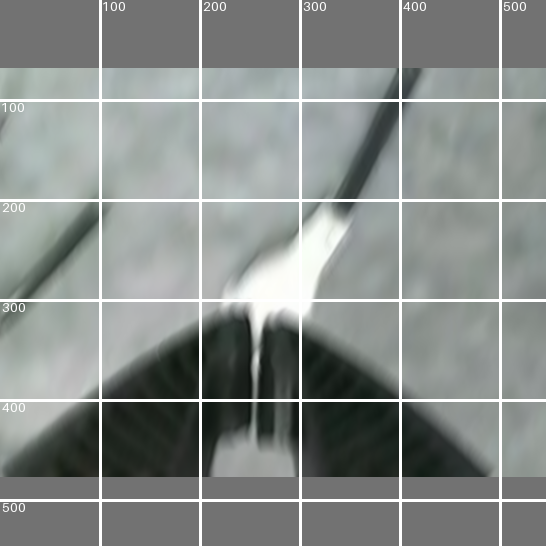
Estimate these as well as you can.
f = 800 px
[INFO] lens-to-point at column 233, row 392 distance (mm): 119
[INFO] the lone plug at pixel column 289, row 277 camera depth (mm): 230
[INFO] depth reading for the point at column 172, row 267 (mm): 232
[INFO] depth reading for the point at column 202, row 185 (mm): 220
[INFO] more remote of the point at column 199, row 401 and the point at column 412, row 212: point at column 412, row 212
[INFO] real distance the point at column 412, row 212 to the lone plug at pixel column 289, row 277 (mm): 39
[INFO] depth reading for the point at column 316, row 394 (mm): 112
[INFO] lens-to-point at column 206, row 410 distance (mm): 112
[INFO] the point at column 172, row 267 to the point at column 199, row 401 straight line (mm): 126
